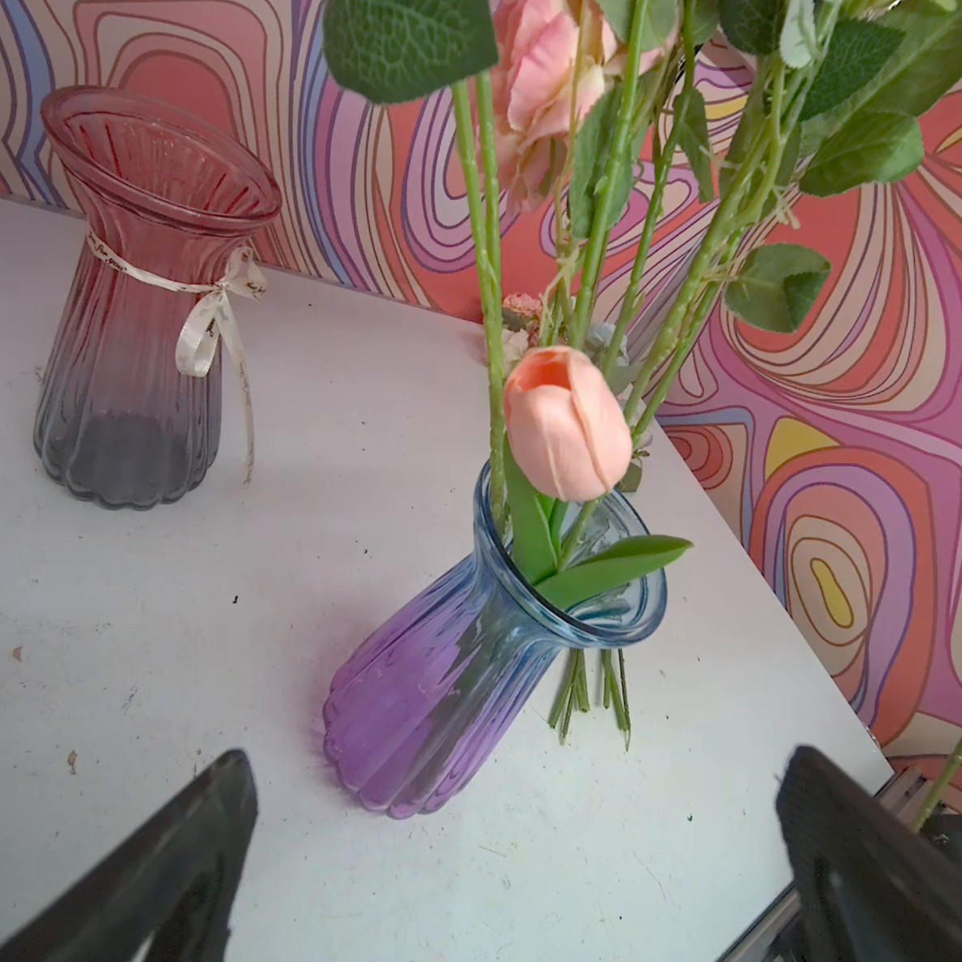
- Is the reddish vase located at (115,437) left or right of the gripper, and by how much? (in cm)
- Approximately 23.9 cm left.
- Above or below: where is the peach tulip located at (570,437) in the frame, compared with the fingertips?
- The peach tulip located at (570,437) appears above the fingertips in the frame.
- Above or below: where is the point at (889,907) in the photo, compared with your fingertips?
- The point at (889,907) appears below the fingertips in the photo.
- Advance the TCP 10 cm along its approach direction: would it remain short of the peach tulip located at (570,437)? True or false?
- false
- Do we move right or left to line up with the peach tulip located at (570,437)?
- It's right for the peach tulip located at (570,437).
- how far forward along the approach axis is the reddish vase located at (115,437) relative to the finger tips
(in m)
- Estimated 0.244 m.
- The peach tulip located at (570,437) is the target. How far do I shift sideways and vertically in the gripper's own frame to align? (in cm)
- You'd move 1.6 cm right and 3.0 cm up.
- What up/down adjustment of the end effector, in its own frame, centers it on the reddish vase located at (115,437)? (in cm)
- The gripper should go 4.2 cm down.
